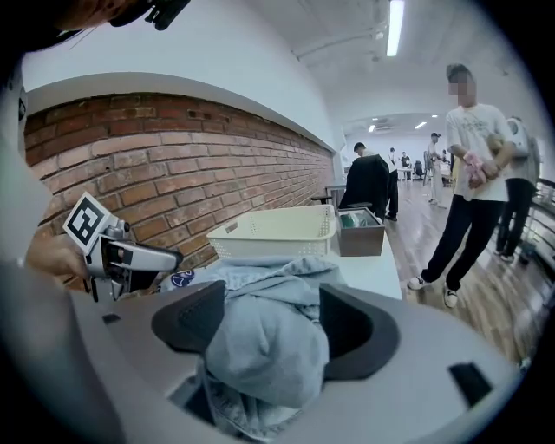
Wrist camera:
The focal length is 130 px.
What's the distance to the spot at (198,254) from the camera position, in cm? 46.4 cm.
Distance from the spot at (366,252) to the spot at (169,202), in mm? 646 mm.
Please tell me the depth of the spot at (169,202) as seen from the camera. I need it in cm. 38.0 cm.
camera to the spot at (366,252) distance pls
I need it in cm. 32.6 cm.
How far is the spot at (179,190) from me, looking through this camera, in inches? 16.1 in.
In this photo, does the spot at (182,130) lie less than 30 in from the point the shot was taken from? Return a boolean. True
